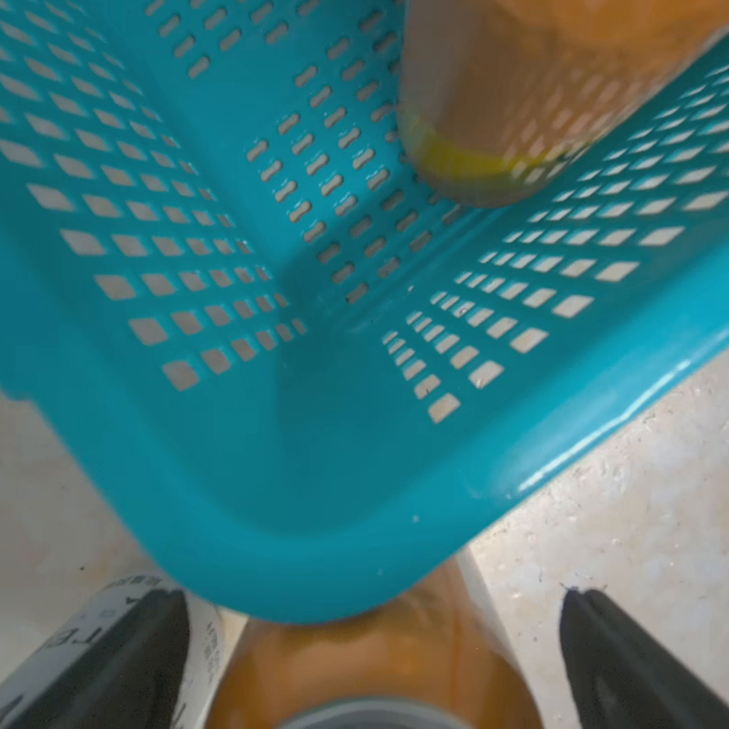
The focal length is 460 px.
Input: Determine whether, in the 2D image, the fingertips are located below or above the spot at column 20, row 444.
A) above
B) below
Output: B)
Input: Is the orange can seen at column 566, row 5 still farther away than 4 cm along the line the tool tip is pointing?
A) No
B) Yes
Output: A)
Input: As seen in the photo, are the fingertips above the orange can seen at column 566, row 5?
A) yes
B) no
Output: B)
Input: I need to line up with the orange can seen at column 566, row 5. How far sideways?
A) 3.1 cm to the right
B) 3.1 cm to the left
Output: A)
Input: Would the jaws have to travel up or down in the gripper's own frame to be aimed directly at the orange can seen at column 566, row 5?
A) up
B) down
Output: A)
